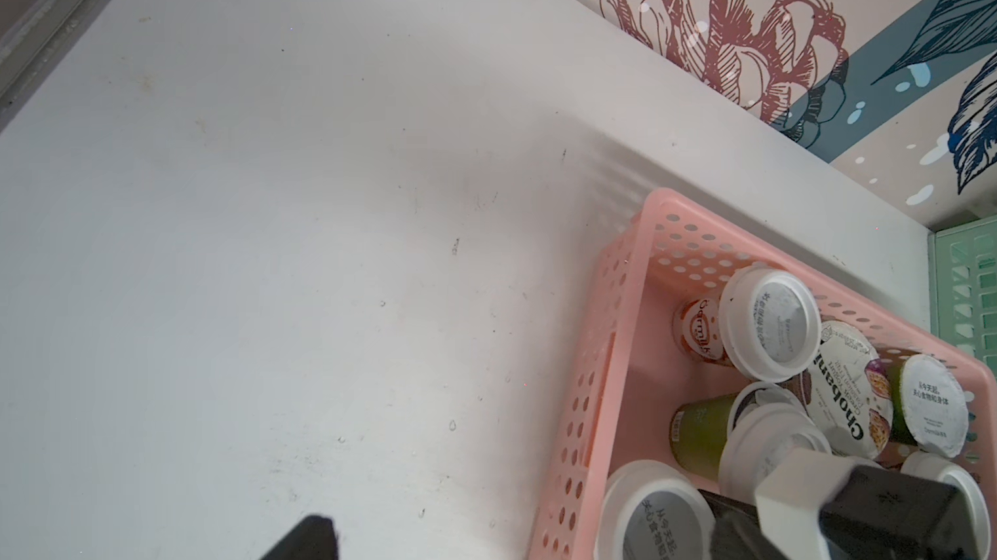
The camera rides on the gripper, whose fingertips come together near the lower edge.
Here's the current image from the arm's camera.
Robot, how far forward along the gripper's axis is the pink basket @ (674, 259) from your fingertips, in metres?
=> 0.238 m from the fingertips.
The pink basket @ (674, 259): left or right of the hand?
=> Right!
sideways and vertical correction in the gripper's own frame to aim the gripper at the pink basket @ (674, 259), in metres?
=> You'd move 0.111 m right and 0.047 m down.
